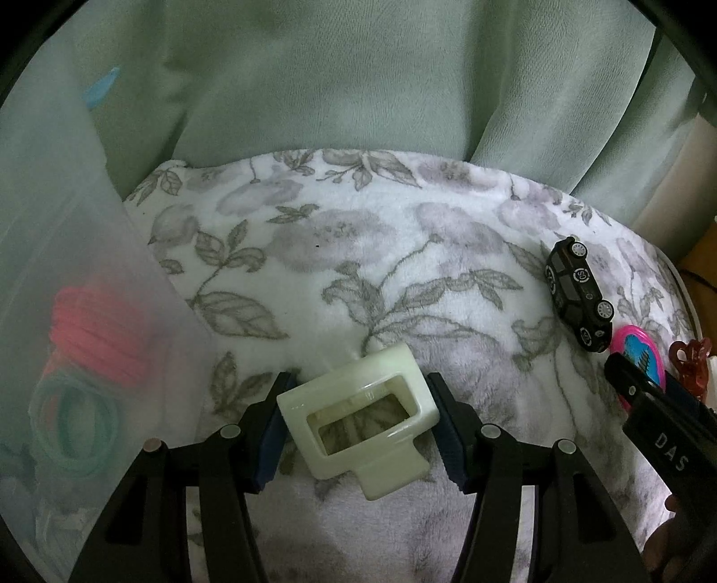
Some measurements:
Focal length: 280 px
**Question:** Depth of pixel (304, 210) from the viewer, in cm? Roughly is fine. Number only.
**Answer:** 18

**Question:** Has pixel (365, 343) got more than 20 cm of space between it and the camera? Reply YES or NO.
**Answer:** NO

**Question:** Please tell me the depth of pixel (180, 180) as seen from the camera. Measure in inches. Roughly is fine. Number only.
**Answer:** 8

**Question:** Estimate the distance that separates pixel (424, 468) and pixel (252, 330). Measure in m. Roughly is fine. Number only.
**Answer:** 0.10

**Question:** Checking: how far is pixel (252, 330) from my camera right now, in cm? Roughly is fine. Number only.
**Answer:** 13

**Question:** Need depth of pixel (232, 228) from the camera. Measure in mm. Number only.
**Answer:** 172

